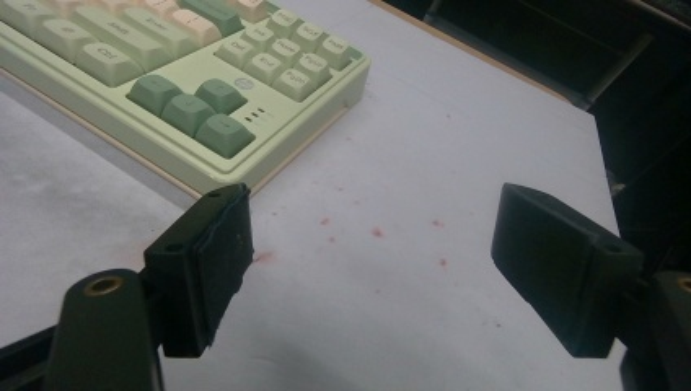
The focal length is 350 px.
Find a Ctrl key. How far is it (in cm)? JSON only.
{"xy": [101, 61], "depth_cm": 15.5}
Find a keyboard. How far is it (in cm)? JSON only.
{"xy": [209, 83], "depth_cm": 16.6}
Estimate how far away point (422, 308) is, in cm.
15.6
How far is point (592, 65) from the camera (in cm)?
133.4
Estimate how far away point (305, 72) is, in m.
0.198
